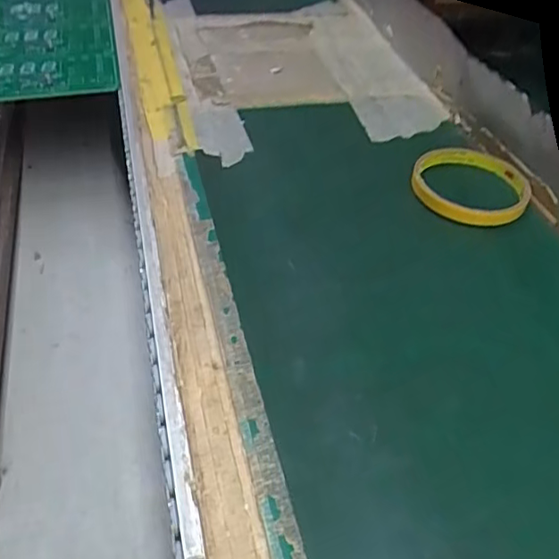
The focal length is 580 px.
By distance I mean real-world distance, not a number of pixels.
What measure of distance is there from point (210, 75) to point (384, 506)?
1.350ft

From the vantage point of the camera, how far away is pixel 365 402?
29.3 cm

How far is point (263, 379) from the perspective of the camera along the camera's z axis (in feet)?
0.97

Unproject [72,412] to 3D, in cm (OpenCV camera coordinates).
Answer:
(-14.8, 9.6, 41.3)

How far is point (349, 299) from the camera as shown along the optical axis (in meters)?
0.35

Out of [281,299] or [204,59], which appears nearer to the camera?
[281,299]

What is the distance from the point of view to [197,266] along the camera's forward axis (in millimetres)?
348

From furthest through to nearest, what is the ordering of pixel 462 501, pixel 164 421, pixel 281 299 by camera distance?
pixel 281 299 > pixel 164 421 > pixel 462 501

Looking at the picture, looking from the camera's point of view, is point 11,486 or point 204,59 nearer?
point 11,486

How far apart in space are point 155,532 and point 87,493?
0.170 ft

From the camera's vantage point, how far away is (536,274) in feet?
1.21

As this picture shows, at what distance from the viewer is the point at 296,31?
596 millimetres

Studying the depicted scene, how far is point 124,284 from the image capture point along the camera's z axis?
48.7 cm

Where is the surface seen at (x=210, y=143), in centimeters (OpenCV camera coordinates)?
(-5.3, -10.4, 43.9)

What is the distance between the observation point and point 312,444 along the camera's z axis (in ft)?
0.88

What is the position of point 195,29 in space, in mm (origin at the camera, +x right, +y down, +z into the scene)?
(-84, -248, 573)

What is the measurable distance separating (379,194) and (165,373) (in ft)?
0.68

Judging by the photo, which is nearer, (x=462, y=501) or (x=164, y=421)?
(x=462, y=501)

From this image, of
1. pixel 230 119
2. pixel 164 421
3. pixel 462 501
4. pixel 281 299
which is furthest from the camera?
pixel 230 119

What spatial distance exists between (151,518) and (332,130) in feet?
1.05

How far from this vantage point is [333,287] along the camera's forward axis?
0.35 meters

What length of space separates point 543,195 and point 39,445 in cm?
39.0

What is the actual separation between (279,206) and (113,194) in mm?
246
